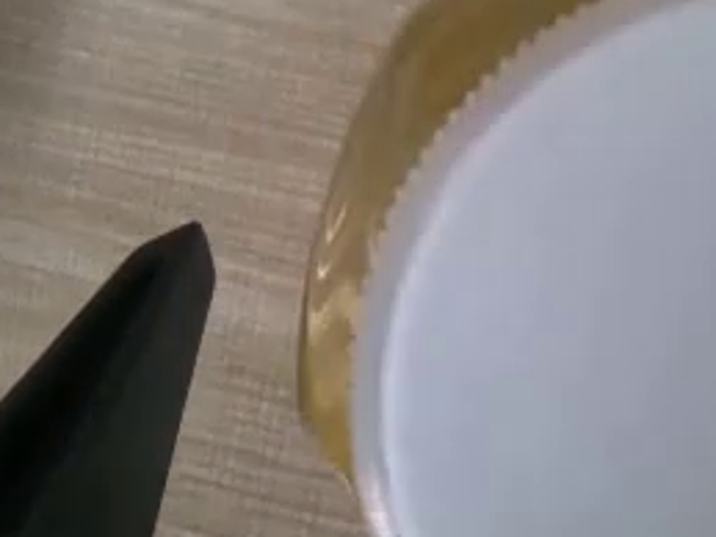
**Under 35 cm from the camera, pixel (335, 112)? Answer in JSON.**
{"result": true}

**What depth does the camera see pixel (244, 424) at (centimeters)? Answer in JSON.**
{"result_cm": 21.1}

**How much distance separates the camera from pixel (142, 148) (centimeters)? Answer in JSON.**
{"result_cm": 21.3}

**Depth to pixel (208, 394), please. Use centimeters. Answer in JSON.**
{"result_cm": 21.2}

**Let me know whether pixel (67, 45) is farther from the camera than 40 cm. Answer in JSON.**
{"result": false}

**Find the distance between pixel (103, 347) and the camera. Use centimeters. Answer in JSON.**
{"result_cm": 10.0}

